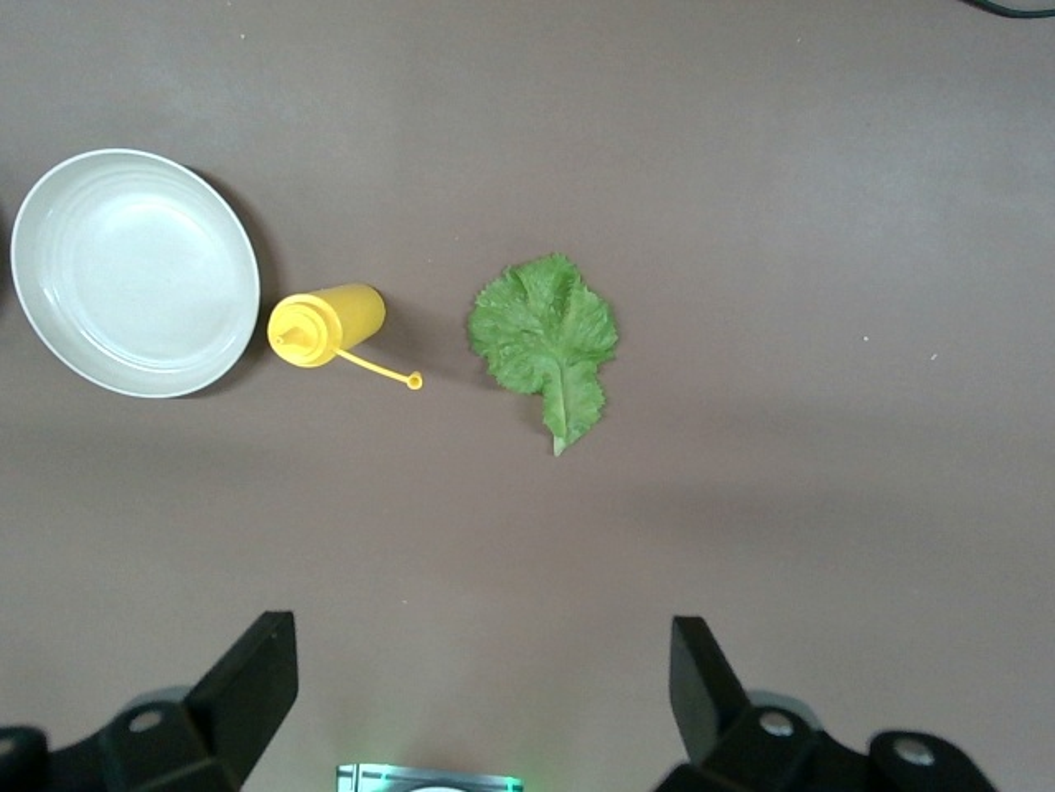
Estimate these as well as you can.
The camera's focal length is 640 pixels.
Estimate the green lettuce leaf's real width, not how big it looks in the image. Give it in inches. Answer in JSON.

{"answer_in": 4.3}

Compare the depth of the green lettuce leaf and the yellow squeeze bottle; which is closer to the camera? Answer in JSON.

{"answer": "yellow squeeze bottle"}

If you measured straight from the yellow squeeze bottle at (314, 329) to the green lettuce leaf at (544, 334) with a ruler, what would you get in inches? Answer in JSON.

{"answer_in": 7.8}

